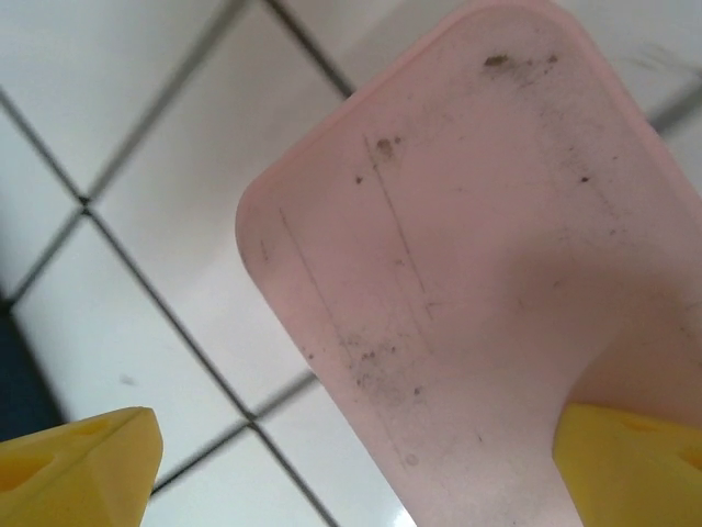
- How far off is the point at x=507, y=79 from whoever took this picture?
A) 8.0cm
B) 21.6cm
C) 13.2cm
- A
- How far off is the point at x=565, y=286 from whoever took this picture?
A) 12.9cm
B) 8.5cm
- B
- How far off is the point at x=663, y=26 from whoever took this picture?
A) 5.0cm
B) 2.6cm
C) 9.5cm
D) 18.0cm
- C
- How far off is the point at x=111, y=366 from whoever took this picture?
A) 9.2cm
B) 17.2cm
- B
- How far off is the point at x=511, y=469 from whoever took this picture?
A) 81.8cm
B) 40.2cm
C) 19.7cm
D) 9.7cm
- D
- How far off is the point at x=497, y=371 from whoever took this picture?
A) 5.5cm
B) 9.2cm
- B
